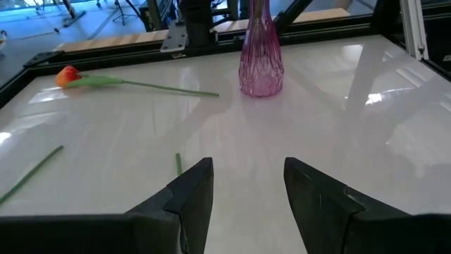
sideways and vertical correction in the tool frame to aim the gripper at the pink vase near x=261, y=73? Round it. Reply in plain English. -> Go 0.04 m right and 0.02 m up.
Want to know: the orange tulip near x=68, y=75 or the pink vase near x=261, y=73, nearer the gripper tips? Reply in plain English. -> closer: the pink vase
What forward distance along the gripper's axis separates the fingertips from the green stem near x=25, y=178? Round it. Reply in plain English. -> Looks like 0.14 m.
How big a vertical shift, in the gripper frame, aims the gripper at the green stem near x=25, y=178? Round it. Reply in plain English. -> Jog 0.09 m down.
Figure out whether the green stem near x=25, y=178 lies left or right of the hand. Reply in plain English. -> That's left.
